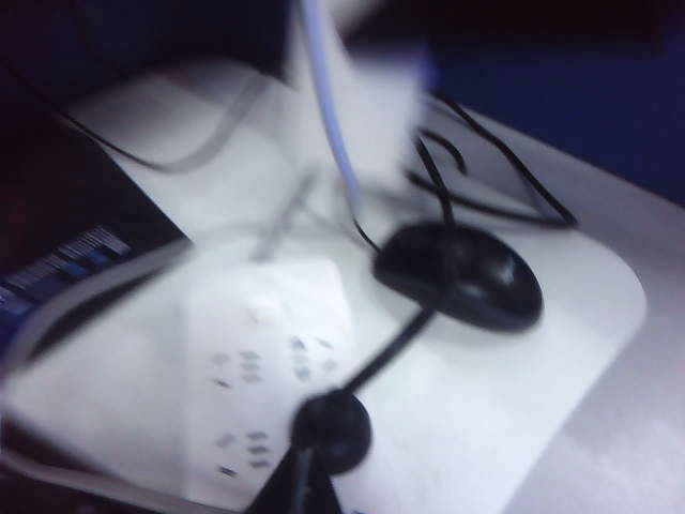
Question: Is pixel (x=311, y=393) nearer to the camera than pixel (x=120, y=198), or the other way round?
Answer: pixel (x=311, y=393)

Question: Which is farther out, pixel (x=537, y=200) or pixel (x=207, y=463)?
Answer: pixel (x=537, y=200)

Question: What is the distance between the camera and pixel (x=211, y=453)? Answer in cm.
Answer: 21.6 cm

